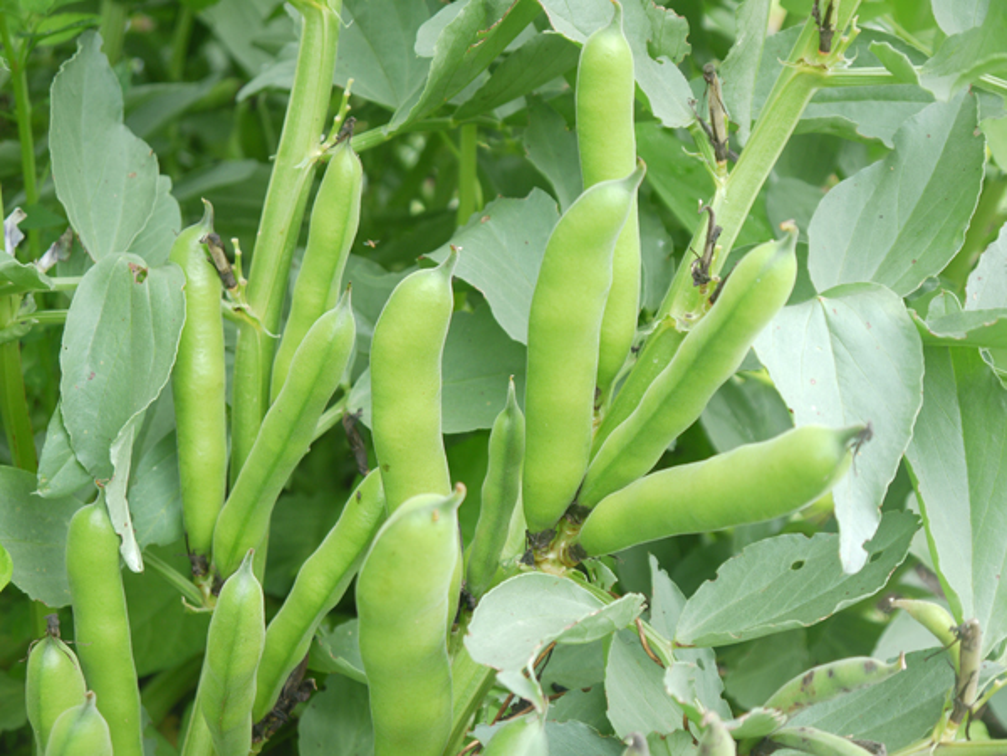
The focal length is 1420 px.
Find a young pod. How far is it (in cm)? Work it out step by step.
Pixel: (569, 348)
Endpoints: (536, 530), (600, 183)
Size in the image = sqrt((600 - 536)^2 + (530 - 183)^2) = 353 px
Physical size ≈ 9.8 cm
Depth = focal length * physical size / size in the image = 1420 * 9.8 / 353 = 39.4 cm
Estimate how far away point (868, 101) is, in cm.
53.3
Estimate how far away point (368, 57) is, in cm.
55.2
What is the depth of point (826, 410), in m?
0.379
